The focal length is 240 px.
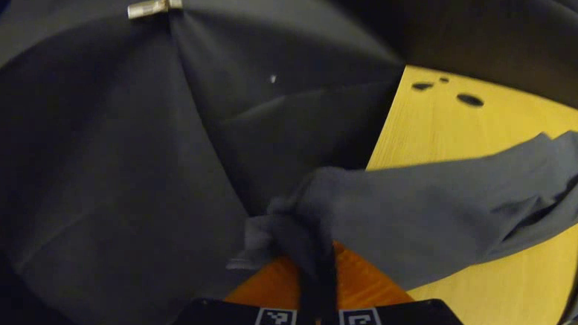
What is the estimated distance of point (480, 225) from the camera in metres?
0.15

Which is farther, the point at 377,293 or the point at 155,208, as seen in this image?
the point at 155,208

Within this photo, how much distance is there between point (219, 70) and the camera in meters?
0.41

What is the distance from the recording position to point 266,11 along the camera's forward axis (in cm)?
36.5

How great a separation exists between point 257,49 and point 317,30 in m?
0.13

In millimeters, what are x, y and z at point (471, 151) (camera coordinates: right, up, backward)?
(233, 11, -239)

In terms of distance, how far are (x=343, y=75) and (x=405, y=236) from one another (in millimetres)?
422

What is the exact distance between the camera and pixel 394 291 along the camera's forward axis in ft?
0.28

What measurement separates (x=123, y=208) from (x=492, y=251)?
1.613 feet

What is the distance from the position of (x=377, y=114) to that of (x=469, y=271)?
487 mm

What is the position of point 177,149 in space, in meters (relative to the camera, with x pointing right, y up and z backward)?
(-0.206, 0.023, -0.405)

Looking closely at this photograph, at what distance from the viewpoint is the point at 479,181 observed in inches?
7.39

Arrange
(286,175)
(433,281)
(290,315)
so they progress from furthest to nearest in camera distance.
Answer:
(286,175)
(433,281)
(290,315)

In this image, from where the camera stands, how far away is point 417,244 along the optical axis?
0.16 metres

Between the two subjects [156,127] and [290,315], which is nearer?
[290,315]

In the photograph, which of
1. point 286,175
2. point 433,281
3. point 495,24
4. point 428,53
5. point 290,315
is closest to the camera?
point 290,315

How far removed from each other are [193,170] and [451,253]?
1.409 feet

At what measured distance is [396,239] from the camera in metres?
0.17

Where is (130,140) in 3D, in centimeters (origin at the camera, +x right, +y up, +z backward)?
(-27.1, 3.3, -33.8)

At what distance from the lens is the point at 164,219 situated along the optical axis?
38.7cm

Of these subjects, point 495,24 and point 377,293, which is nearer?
point 377,293

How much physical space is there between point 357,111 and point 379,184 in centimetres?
38.3

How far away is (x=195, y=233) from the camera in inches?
17.06
